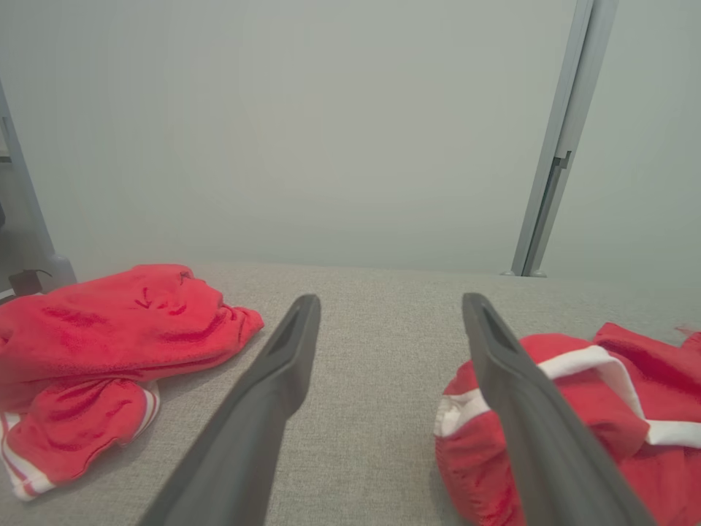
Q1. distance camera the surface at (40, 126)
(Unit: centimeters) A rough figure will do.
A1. 64

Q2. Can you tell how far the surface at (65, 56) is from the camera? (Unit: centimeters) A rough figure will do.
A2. 59

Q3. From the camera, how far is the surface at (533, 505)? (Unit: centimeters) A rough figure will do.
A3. 6

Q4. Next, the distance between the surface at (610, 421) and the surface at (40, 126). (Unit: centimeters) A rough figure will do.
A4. 85

